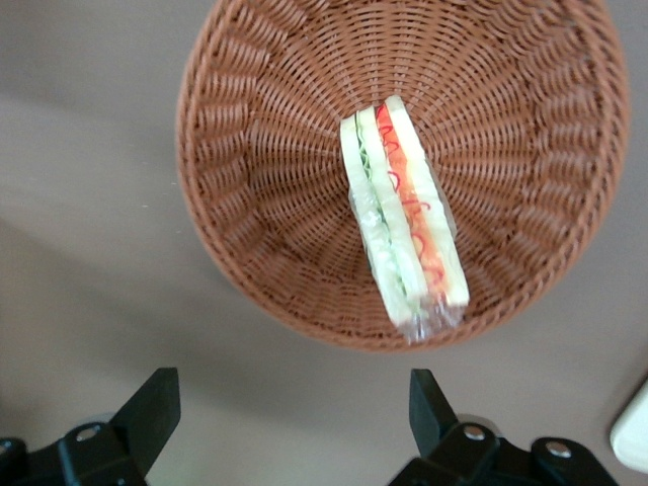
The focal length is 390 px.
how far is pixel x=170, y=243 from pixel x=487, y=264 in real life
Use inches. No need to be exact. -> About 11 inches
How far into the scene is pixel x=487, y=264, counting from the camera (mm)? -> About 310 millimeters
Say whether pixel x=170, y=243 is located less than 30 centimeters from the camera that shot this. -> No
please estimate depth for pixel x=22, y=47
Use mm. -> About 307 millimeters
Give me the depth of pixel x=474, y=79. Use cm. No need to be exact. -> About 27 centimeters
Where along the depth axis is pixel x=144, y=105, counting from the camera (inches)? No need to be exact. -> About 12 inches
